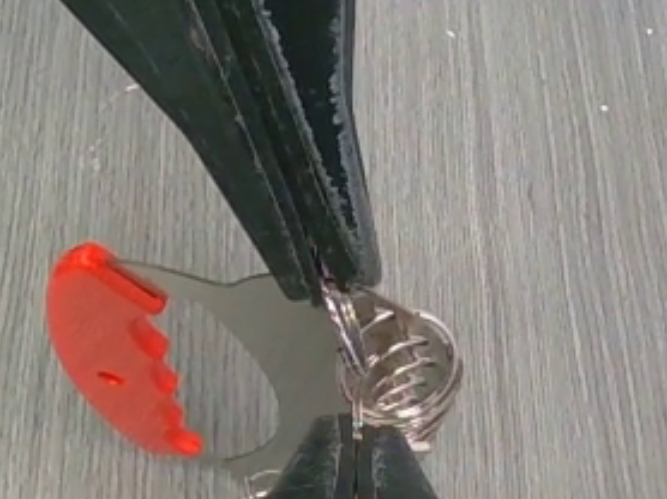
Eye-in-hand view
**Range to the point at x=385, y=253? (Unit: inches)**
About 13 inches

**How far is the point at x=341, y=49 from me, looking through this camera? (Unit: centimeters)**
About 12 centimeters

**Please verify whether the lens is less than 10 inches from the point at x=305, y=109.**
Yes

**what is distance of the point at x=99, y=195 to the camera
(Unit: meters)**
About 0.32 meters

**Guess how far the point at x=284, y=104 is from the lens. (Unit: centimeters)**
About 12 centimeters

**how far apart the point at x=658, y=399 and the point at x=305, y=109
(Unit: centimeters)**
About 27 centimeters

